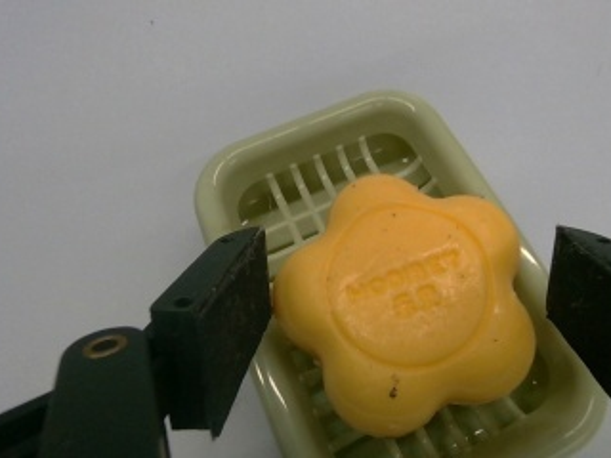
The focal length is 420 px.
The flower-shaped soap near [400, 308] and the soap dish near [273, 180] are 8.2 cm apart.
